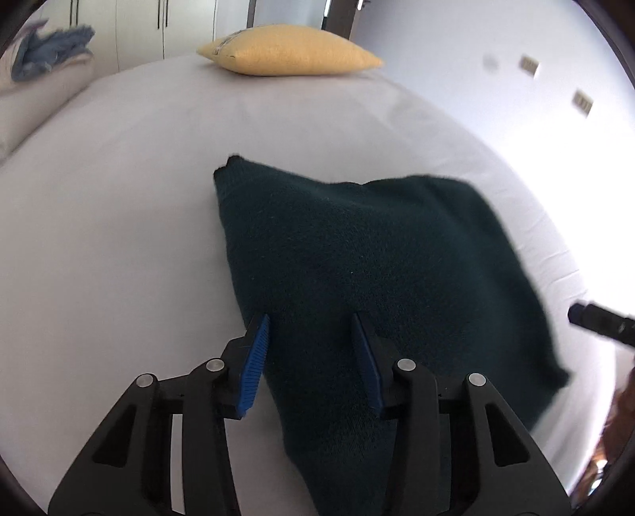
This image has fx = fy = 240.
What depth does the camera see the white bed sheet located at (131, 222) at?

217 mm

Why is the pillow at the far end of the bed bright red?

It isn't red; it's yellow.

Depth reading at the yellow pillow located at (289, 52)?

392 mm

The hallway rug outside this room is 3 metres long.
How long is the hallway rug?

The hallway rug is 3 metres long.

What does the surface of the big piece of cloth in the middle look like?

Soft, fuzzy and fleece-like

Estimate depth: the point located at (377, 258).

156 mm

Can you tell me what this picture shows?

A black gripper with blue pads is held over a dark green piece of fabric on a white-covered bed, with a yellow pillow and pale cabinets in the background.

